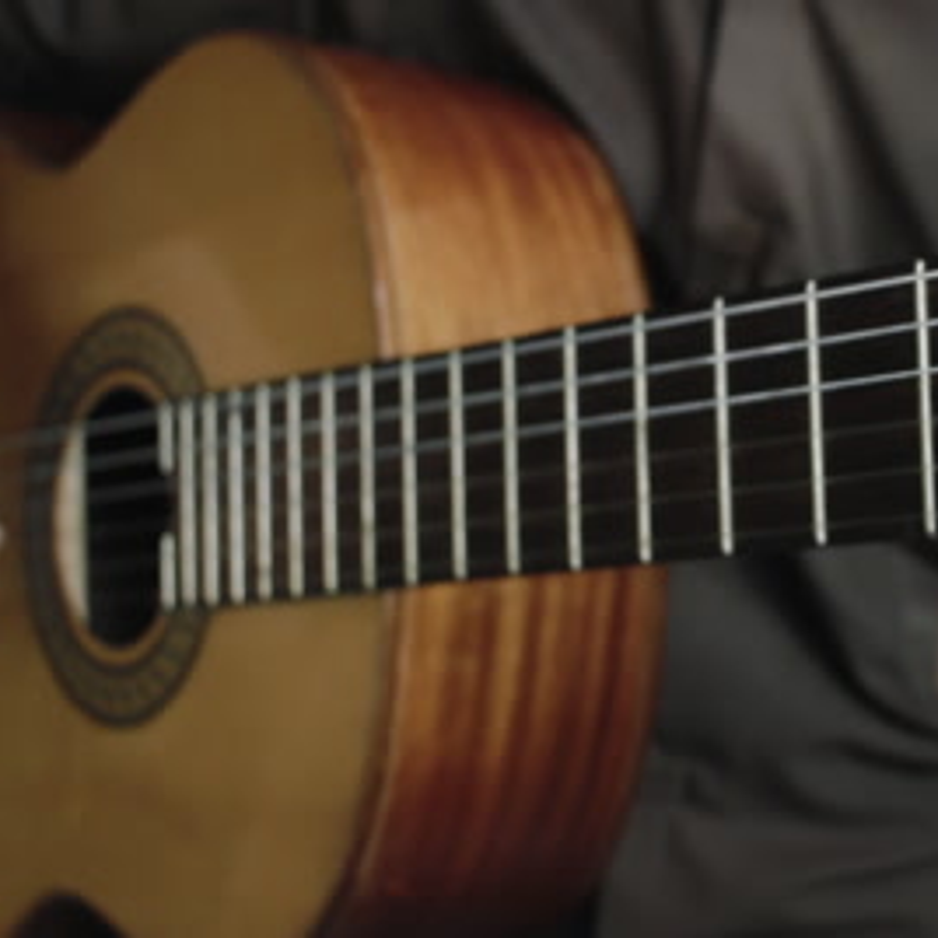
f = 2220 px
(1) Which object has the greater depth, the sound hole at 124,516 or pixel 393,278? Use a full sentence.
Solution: Comparing the sound hole at 124,516 with pixel 393,278, the object at greater depth is the sound hole at 124,516.
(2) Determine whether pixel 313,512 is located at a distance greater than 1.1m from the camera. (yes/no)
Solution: No.
